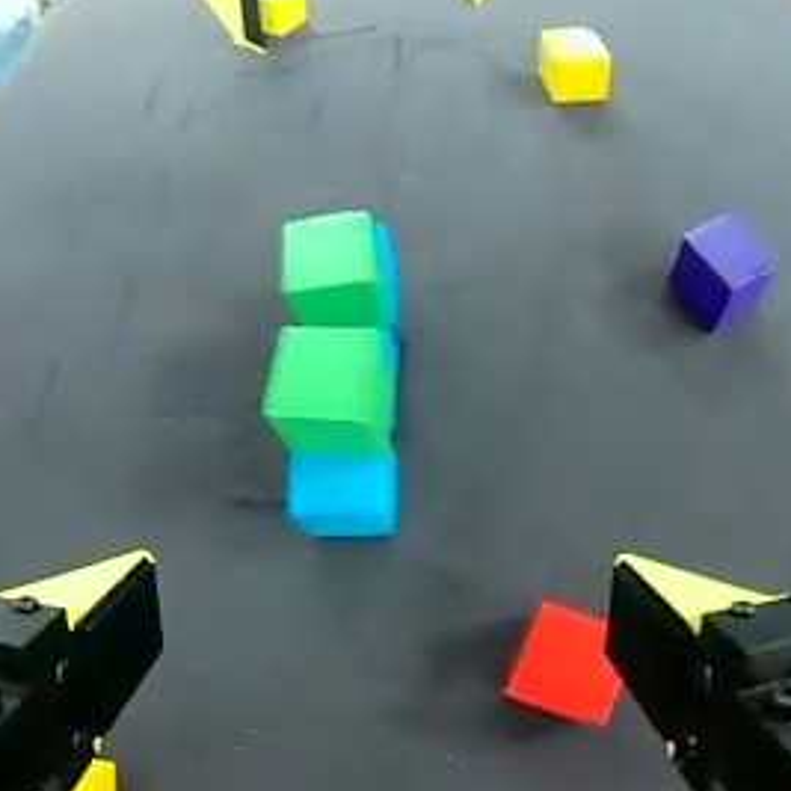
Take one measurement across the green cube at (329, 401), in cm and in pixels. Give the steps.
True size ~ 3.7 cm
Edge pixels: (327, 455), (333, 330)
Size in the image = sqrt((333 - 327)**2 + (455 - 330)**2) = 125 px
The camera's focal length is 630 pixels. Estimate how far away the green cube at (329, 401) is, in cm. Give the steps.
Distance from the camera = focal length * true size / size in the image = 630 * 3.7 / 125 = 18.6 cm
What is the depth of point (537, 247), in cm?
26.6
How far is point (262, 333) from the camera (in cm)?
26.2
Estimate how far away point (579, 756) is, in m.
0.16
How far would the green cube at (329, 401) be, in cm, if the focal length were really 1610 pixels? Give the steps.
Distance from the camera = focal length * true size / size in the image = 1610 * 3.7 / 125 = 47.7 cm
